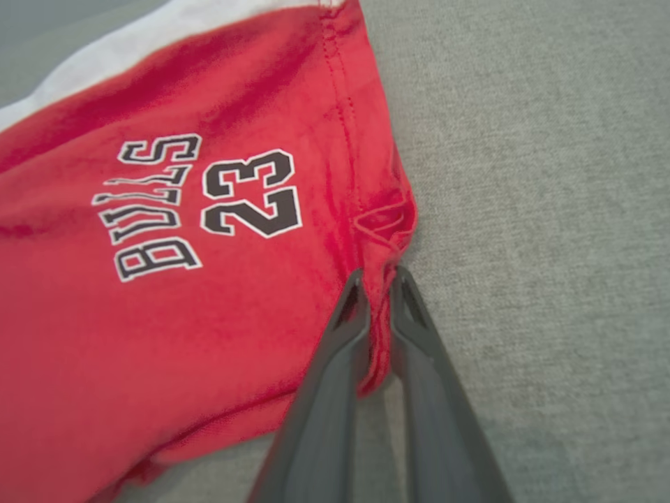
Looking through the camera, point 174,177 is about 12.5 centimeters away.
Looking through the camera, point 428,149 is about 12.3 centimeters away.
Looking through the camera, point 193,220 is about 11.6 centimeters away.
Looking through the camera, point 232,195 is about 12.0 centimeters away.
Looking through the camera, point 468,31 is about 14.8 centimeters away.
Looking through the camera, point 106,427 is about 9.6 centimeters away.
